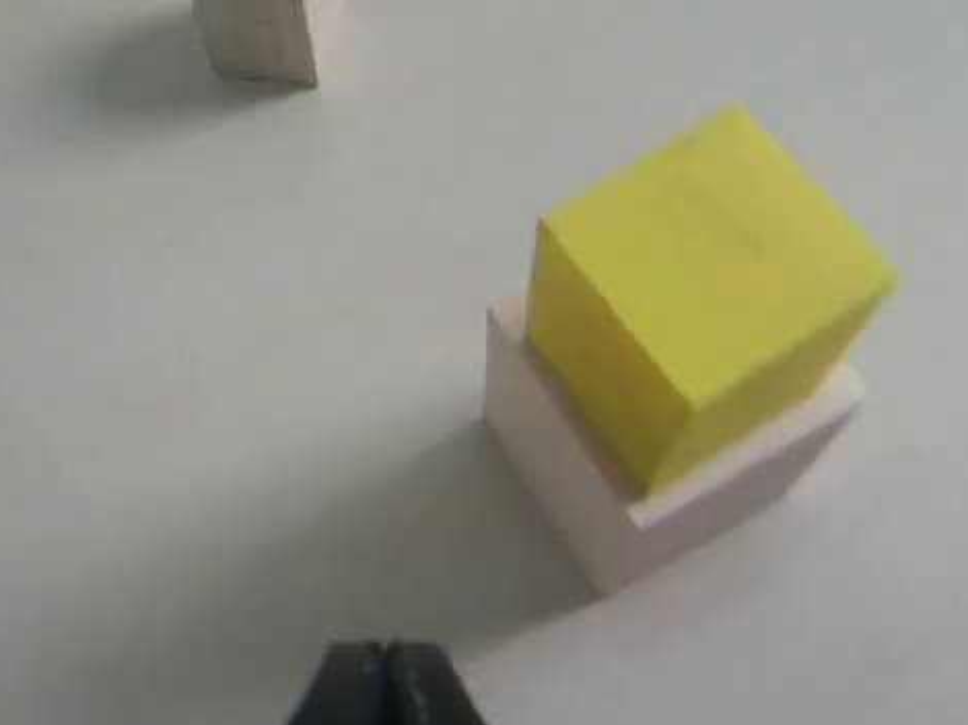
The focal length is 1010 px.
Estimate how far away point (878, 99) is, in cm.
43.0
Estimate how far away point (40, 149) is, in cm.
44.8
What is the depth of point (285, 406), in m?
0.391
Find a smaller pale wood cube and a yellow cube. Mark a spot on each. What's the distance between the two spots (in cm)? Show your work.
Smaller pale wood cube: pixel (256, 40), depth: about 43.2 cm
Yellow cube: pixel (705, 283), depth: about 24.0 cm
Gap across the image: about 18.6 cm
Depth gap = 43.2 - 24.0 = 19.2 cm
Distance = sqrt(gap across the image^2 + depth gap^2) = sqrt(18.6^2 + 19.2^2) = 26.7 cm
